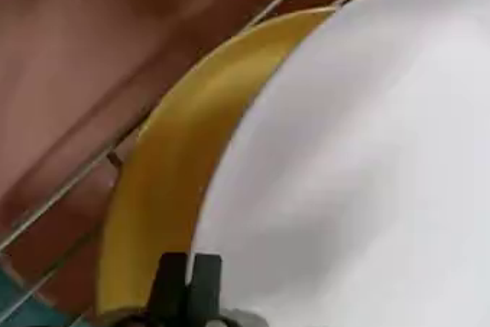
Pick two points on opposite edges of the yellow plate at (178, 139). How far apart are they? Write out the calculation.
Physical size ~ 10.7 cm
Opposite edges: (95, 302), (267, 20)
Size in the image = sqrt((267 - 95)**2 + (302 - 20)**2) = 330 px
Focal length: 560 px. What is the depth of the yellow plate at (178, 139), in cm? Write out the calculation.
Distance = focal length * physical size / size in the image = 560 * 10.7 / 330 = 18.2 cm
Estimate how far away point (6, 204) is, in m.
0.245
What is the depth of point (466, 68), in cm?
18.8
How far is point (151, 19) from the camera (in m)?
0.324
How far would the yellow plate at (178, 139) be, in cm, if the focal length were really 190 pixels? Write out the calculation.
Distance = focal length * physical size / size in the image = 190 * 10.7 / 330 = 6.2 cm
